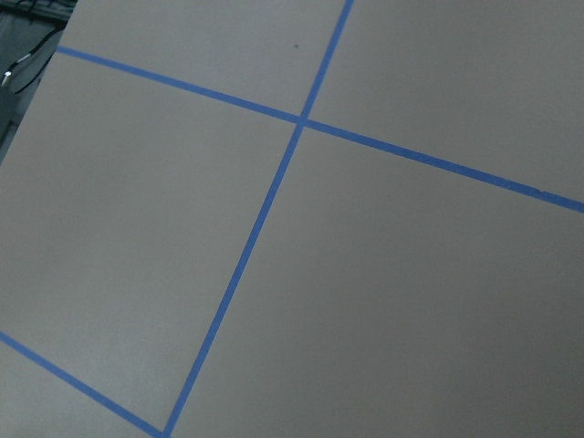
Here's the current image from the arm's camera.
[request] What's the distance to the spot at pixel x=505, y=120 from the camera position in m?
[reply] 0.449
[request] Give me the range from the camera to the spot at pixel x=93, y=244. I need it in m.
[reply] 0.547
[request] Does the spot at pixel x=126, y=282 appear deeper in the image than the spot at pixel x=411, y=388? Answer yes or no.
[reply] yes
[request] Is the spot at pixel x=441, y=148 nearer the camera than the spot at pixel x=265, y=52 is? Answer yes or no.
[reply] yes
[request] How much distance separates the camera from the spot at pixel x=338, y=15 in m?
[reply] 0.526
